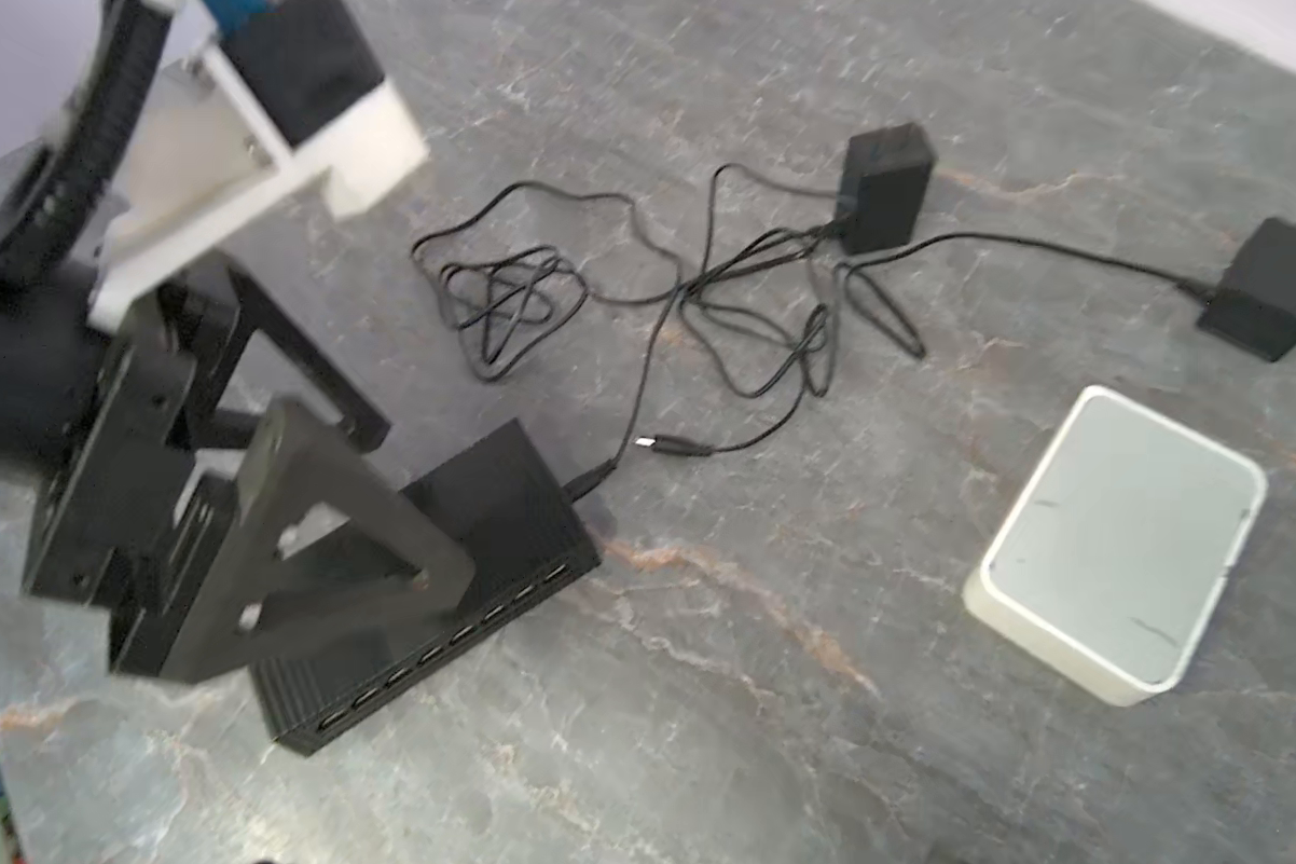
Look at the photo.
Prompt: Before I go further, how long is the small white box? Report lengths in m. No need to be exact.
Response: about 0.11 m

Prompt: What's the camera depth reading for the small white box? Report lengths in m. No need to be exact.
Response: about 0.27 m

